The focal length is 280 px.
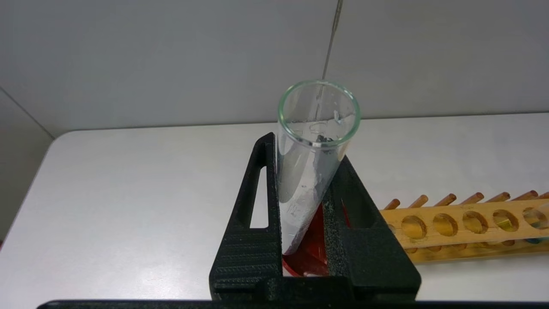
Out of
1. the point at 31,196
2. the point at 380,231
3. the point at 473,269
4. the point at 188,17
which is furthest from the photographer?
the point at 31,196

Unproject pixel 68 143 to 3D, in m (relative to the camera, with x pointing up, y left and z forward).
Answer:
(0.014, 0.298, 0.402)

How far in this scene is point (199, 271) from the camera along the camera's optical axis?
305mm

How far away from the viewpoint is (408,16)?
0.297 meters

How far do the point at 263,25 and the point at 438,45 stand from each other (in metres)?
0.211

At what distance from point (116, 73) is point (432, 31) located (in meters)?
0.376

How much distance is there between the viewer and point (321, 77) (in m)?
0.359

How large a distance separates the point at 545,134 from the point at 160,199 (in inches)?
22.66

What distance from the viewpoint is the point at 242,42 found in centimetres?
31.0

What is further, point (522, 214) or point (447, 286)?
point (447, 286)

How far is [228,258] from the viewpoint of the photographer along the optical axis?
73 mm

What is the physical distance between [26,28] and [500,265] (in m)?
0.577

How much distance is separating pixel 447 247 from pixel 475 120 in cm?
23.8

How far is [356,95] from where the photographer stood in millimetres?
390

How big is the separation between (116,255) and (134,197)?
0.236 feet

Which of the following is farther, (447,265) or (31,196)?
(31,196)

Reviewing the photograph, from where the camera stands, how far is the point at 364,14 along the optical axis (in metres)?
0.292

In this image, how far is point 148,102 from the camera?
1.244ft

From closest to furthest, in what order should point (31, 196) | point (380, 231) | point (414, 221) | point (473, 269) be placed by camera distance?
1. point (380, 231)
2. point (414, 221)
3. point (473, 269)
4. point (31, 196)

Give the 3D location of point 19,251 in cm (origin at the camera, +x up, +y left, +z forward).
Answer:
(-11.3, 29.0, 31.5)

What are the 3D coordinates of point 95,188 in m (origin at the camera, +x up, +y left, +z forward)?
(-0.047, 0.232, 0.361)

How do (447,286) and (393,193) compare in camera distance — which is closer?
(447,286)

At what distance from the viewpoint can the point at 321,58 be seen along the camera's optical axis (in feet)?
1.096
